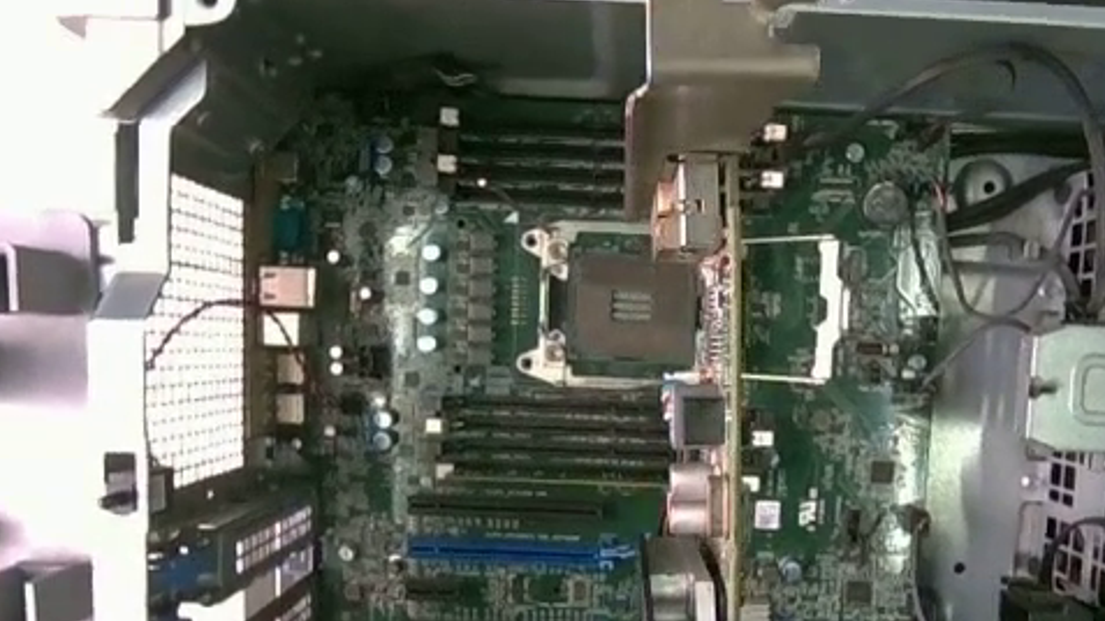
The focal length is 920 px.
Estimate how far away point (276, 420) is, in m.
0.413
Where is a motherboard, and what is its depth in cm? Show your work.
Location: (508, 420)
Edge pixels: (281, 427), (923, 472)
Span in the image = sqrt((923 - 281)^2 + (472 - 427)^2) = 644 px
Physical span ≈ 30.1 cm
Distance = focal length * physical span / span in the image = 920 * 30.1 / 644 = 43.0 cm
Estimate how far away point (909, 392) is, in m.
0.429
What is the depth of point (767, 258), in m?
0.422
